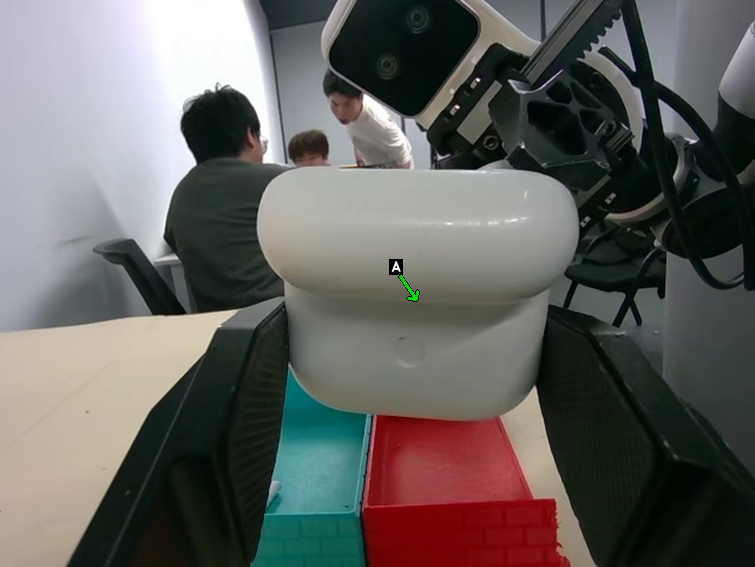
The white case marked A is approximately 5cm in width.
